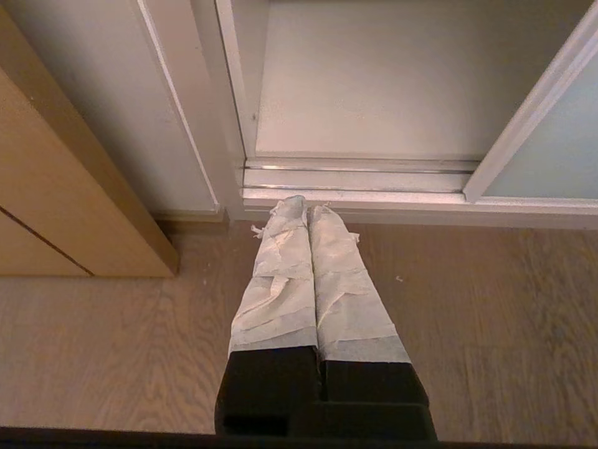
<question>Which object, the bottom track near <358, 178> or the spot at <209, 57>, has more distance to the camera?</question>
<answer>bottom track near <358, 178></answer>
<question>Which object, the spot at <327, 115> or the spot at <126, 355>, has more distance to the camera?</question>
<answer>spot at <327, 115></answer>
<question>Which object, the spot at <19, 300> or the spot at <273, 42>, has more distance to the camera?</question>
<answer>spot at <273, 42></answer>
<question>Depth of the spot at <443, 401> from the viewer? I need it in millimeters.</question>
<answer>664</answer>
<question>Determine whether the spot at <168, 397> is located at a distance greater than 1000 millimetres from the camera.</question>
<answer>nope</answer>
